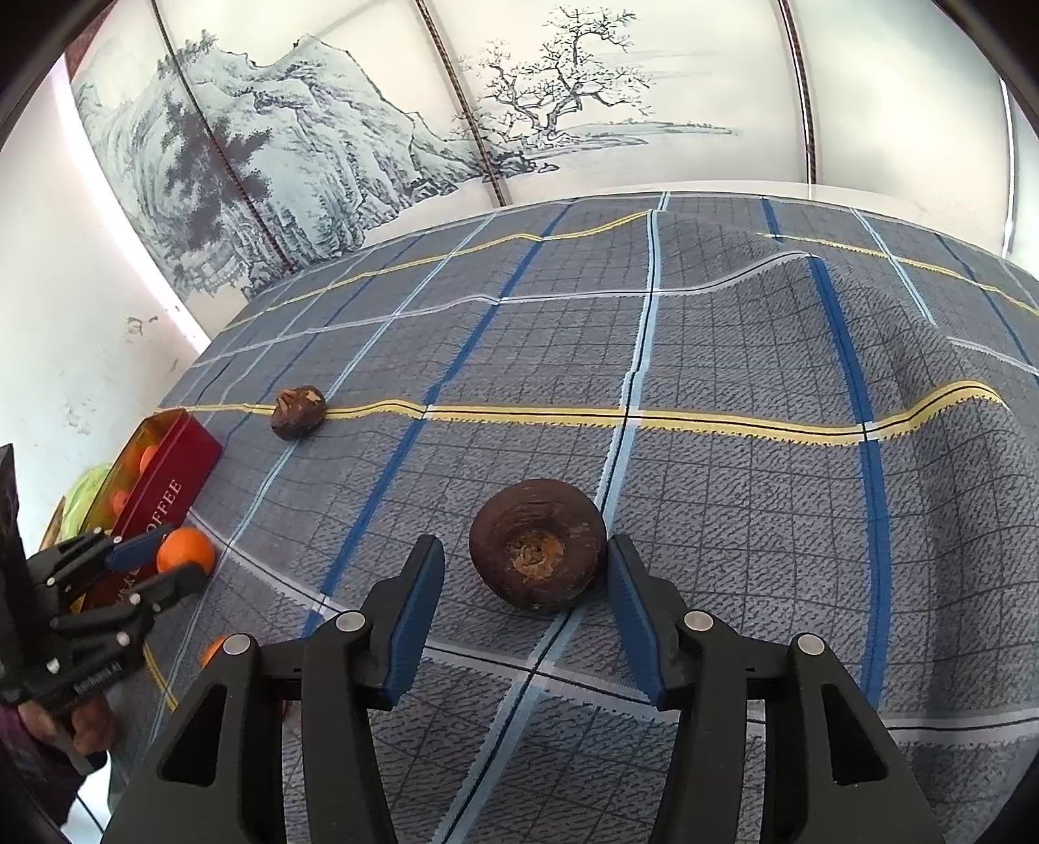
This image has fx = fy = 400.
> To hold on to the orange fruit seen at (186, 546) with a single half-width crop, which side should I cut away, right or left?
right
> To shove the orange fruit seen at (186, 546) toward the middle of the image, which side of it do you press on, left or right?
left
> If someone said the orange fruit seen at (186, 546) is farther from the camera than the dark brown round fruit seen at (539, 537), would they be wrong or right?
right
> Suppose a depth-based mist overlay is applied to the picture. Which of the orange fruit seen at (186, 546) or the dark brown round fruit seen at (539, 537) would be hidden less by the mist?
the dark brown round fruit
